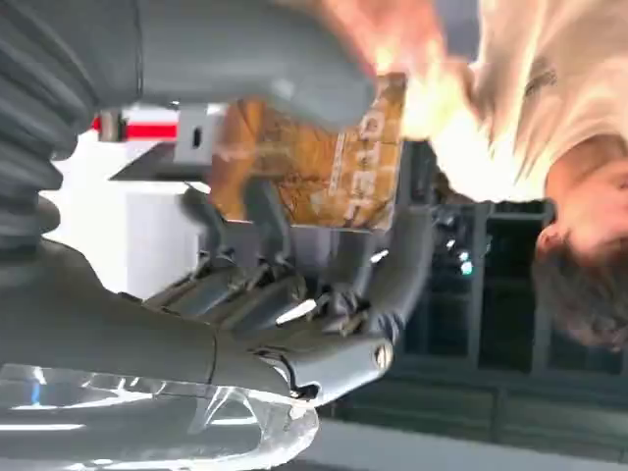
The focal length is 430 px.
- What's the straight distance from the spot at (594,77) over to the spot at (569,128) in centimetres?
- 7.7 cm
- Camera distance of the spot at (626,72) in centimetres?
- 56.3 cm
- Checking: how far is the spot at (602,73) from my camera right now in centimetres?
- 57.1 cm
